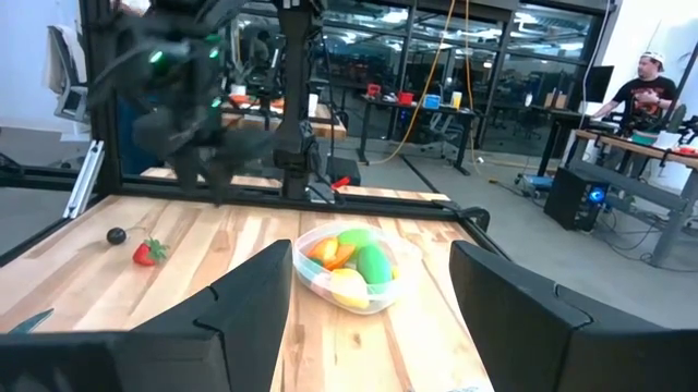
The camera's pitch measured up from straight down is 68 deg.
